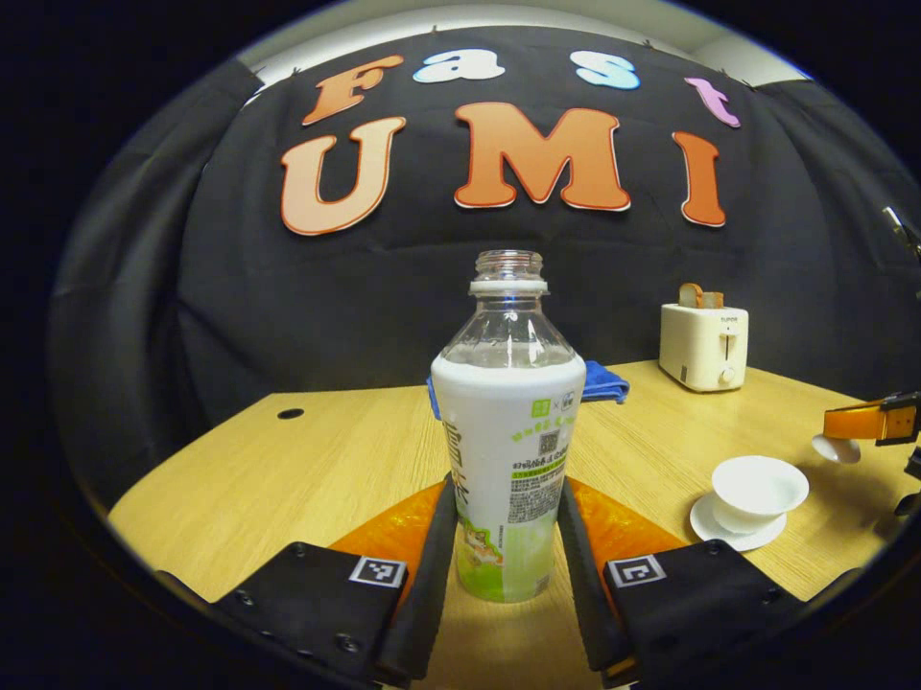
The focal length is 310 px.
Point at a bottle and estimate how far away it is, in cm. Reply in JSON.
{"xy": [507, 367], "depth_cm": 9.0}
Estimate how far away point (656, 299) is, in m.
0.570
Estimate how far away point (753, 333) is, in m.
0.546
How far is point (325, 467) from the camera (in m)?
0.277
